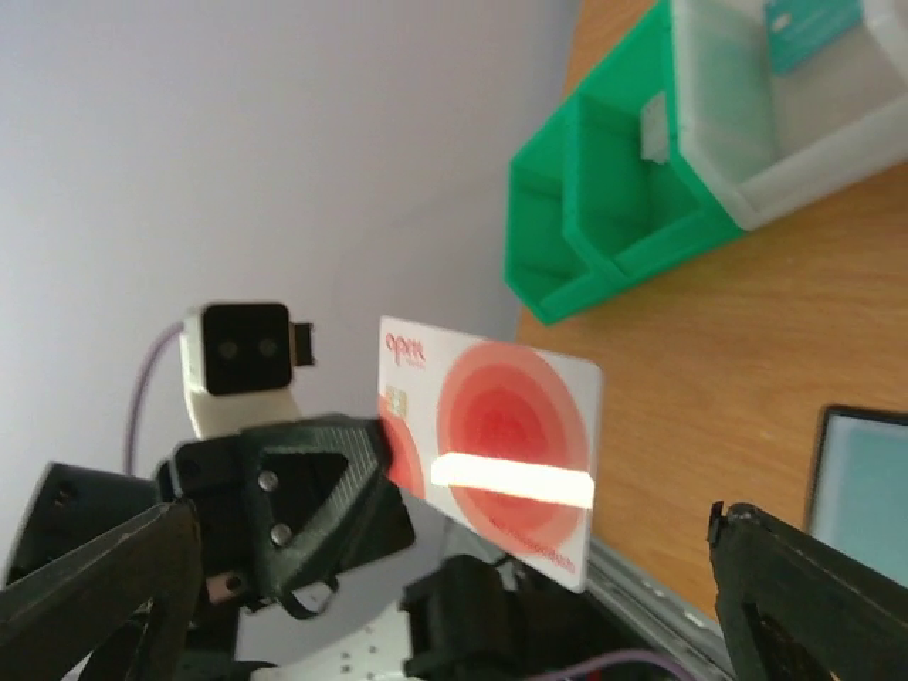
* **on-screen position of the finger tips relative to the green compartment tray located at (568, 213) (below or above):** below
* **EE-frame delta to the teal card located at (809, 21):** 22 cm right, 10 cm up and 33 cm forward
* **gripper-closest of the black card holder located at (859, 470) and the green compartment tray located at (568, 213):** the black card holder
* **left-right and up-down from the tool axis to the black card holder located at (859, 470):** 20 cm right and 11 cm down
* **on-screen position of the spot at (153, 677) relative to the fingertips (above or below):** below
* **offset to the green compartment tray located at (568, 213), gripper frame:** 9 cm right, 4 cm down and 39 cm forward
